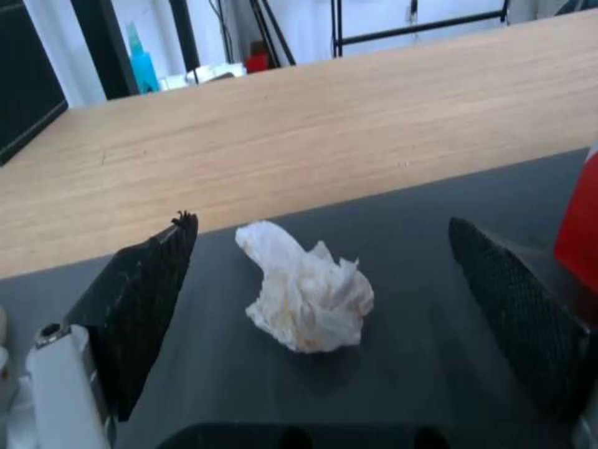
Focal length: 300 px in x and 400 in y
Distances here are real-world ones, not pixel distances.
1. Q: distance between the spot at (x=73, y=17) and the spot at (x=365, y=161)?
Roughly 59.3 centimetres in a straight line.
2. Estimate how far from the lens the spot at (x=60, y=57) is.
It's roughly 49.0 centimetres from the lens.
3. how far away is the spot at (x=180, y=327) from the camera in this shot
Its depth is about 13.1 centimetres.
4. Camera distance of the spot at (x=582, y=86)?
Approximately 26.1 centimetres.
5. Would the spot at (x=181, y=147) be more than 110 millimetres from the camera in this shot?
yes
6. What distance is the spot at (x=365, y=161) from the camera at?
Maybe 20.9 centimetres.
